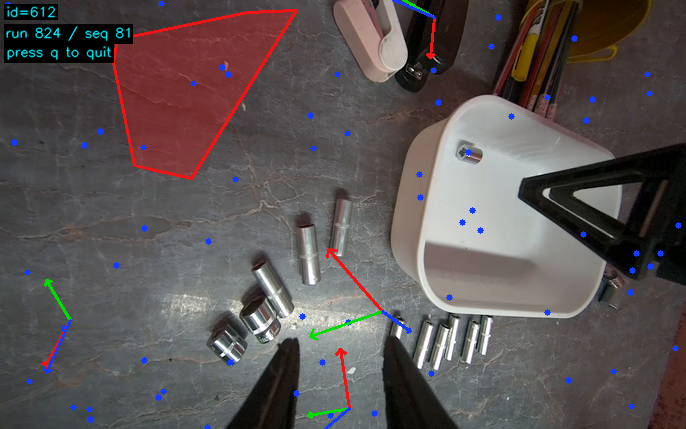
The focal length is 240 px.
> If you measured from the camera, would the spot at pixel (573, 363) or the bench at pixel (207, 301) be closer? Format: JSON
{"answer": "bench at pixel (207, 301)"}
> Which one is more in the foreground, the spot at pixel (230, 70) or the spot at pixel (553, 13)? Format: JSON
{"answer": "spot at pixel (230, 70)"}
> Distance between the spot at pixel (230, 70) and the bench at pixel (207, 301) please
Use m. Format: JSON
{"answer_m": 0.172}
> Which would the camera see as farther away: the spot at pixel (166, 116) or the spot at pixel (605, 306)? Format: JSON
{"answer": "spot at pixel (605, 306)"}
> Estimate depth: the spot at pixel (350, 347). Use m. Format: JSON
{"answer_m": 0.244}
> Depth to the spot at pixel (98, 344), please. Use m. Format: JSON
{"answer_m": 0.175}
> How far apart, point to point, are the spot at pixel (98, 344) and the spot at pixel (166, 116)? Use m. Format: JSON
{"answer_m": 0.164}
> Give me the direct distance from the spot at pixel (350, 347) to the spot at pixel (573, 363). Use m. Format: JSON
{"answer_m": 0.395}
